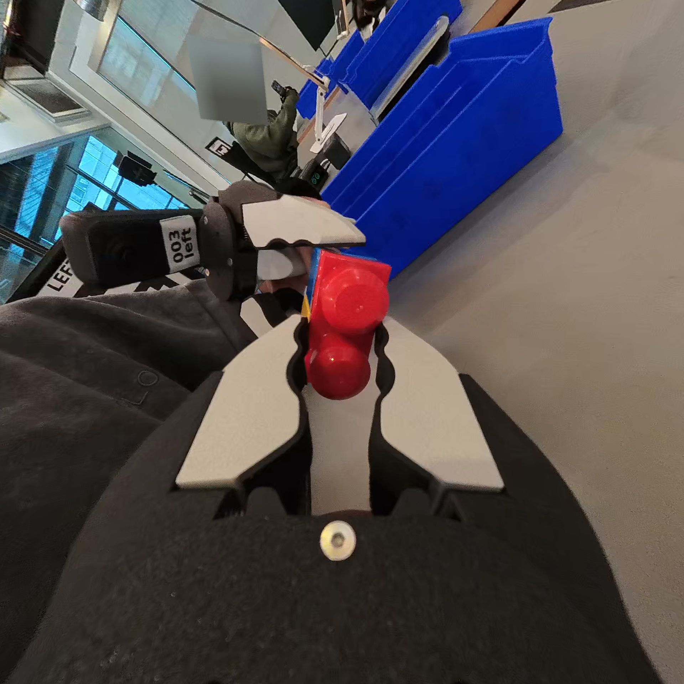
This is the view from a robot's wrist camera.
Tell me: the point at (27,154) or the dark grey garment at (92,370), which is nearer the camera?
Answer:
The dark grey garment at (92,370).
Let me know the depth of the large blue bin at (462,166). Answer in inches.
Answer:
12.2 in.
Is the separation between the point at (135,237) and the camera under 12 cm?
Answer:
No.
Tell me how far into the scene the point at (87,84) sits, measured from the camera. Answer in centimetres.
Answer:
356.4 cm.
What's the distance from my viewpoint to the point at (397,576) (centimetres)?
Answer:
4.5 cm.
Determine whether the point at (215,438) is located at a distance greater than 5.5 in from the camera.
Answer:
No.
